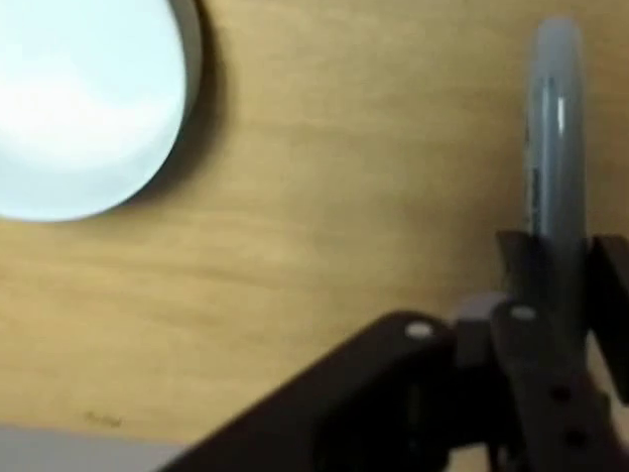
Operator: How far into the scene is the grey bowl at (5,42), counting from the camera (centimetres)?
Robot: 43.8 cm.
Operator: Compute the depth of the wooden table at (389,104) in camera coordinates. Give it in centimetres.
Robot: 42.0 cm.
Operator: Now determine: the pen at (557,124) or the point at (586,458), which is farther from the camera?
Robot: The pen at (557,124).
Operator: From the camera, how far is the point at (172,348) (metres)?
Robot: 0.539 m.
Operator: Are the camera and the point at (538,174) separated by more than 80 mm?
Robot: Yes.
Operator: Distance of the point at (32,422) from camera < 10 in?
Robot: No.
